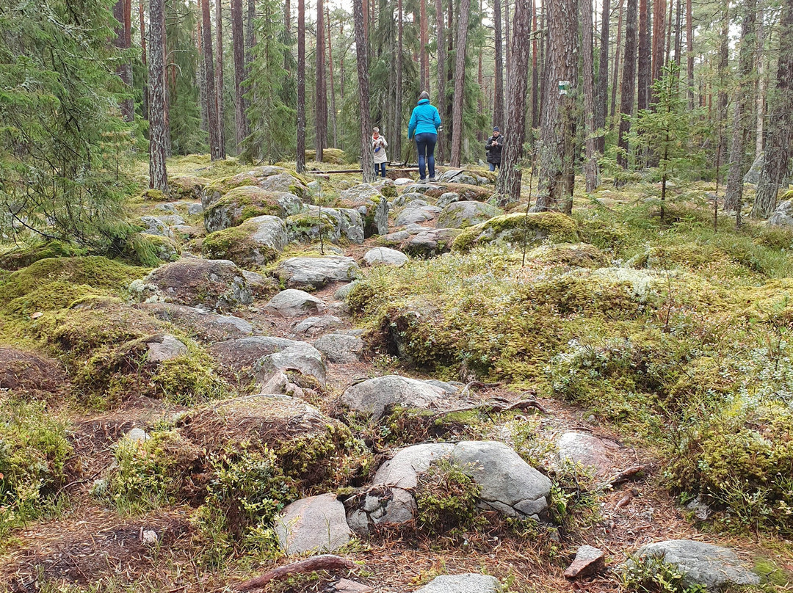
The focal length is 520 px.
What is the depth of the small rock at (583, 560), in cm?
248.4
